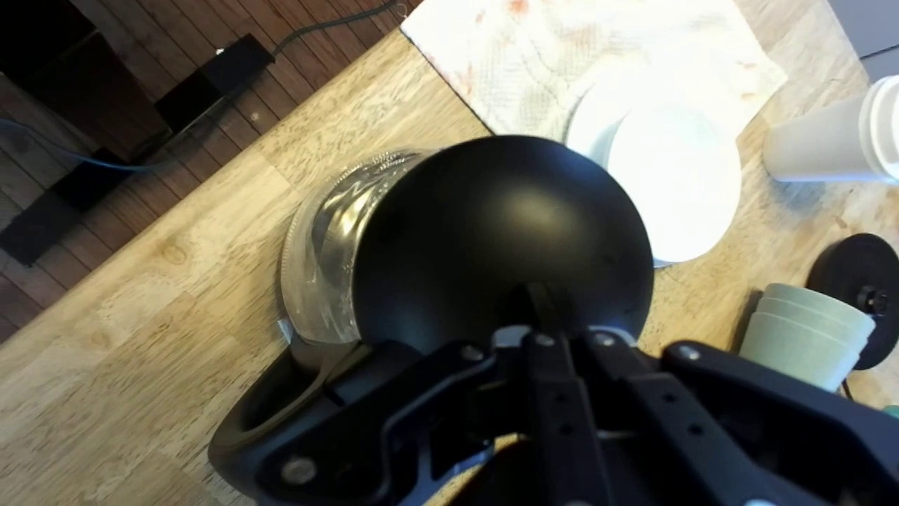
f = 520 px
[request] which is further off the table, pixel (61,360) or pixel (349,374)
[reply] pixel (349,374)
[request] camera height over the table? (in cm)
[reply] 37.8
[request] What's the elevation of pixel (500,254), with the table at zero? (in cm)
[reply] 21.7
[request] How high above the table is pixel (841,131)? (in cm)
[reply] 8.3
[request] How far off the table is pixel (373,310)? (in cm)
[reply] 19.6
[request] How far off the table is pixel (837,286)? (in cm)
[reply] 1.6
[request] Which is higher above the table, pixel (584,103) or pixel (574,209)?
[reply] pixel (574,209)
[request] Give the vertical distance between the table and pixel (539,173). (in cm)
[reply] 21.5
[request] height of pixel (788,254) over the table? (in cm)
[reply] 0.0
